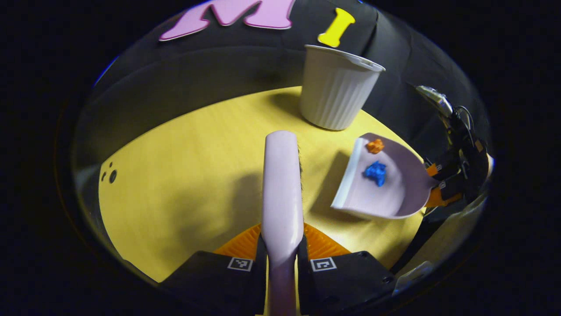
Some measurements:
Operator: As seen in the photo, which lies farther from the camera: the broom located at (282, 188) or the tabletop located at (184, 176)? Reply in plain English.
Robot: Of the two, the broom located at (282, 188) and the tabletop located at (184, 176), the farther is the tabletop.
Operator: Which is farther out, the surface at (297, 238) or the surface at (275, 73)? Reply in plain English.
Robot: For the surface at (297, 238) versus the surface at (275, 73), the deeper object is the surface at (275, 73).
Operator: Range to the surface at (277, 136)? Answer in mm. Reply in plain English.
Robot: Along the camera's viewing axis, the surface at (277, 136) is 154 millimetres out.
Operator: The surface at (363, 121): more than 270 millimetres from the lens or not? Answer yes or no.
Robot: Yes.
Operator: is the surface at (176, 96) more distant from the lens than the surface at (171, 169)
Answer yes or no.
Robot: Yes.
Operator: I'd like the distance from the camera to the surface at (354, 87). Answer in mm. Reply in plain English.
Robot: Along the camera's viewing axis, the surface at (354, 87) is 233 millimetres out.
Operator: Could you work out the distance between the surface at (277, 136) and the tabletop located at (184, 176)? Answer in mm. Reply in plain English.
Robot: The direct distance between the surface at (277, 136) and the tabletop located at (184, 176) works out to 233 millimetres.
